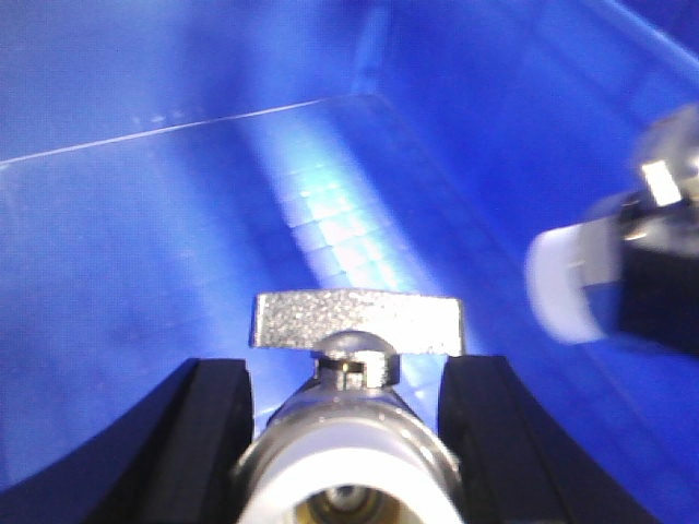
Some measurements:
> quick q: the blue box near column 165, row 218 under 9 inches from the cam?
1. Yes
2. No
2
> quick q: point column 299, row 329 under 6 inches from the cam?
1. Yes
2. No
1
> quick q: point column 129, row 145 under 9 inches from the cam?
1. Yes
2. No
2
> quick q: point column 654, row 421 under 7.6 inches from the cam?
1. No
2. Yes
1
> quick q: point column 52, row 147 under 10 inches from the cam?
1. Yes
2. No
2
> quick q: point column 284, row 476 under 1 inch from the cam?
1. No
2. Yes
1
